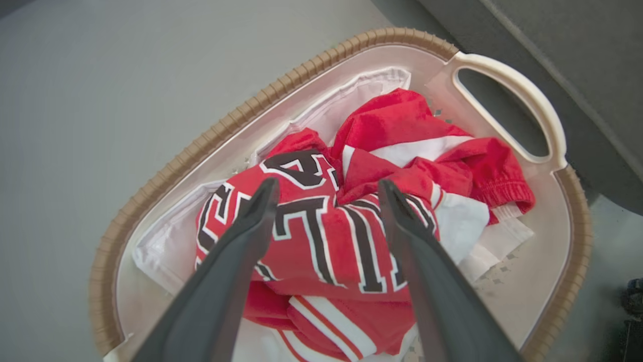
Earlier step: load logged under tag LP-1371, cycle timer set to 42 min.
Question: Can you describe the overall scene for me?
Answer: A light plastic basket with a tan woven-look rim sits on a grey surface, seen from above. Red, white and black clothing is bunched up inside it. Two dark, blurry gripper fingers reach in from the bottom of the view.

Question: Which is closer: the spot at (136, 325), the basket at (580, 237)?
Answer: the spot at (136, 325)

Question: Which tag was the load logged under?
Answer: The load was logged under tag LP-1371.

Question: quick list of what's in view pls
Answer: I can see a basket, red, white and black clothes, two dark gripper fingers, a grey surface and a dark grey block-like shape at the upper right.

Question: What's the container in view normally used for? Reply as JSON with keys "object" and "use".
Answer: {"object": "laundry basket", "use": "holding and carrying clothes"}

